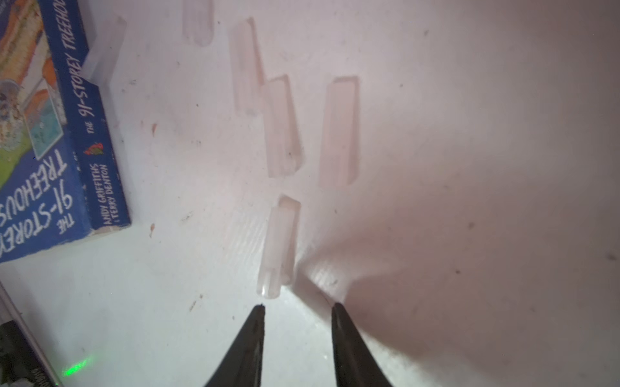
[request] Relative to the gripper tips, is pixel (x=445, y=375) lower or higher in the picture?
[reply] lower
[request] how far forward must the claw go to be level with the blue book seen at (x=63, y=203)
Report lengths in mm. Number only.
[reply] 65
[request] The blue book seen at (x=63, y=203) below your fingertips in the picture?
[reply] no
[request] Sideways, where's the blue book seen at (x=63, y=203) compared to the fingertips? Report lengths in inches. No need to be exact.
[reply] left: 6
